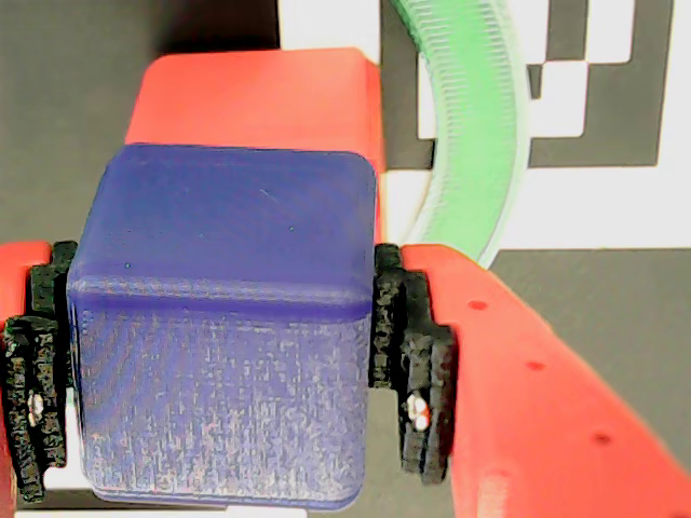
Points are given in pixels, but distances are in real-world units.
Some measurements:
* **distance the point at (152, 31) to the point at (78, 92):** 1.0 inches
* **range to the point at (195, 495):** 4.2 inches
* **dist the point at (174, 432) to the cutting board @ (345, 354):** not in the image
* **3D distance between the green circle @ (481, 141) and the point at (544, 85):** 0.8 inches
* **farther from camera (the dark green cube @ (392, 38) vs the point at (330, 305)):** no dark green cube in view
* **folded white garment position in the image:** no folded white garment visible
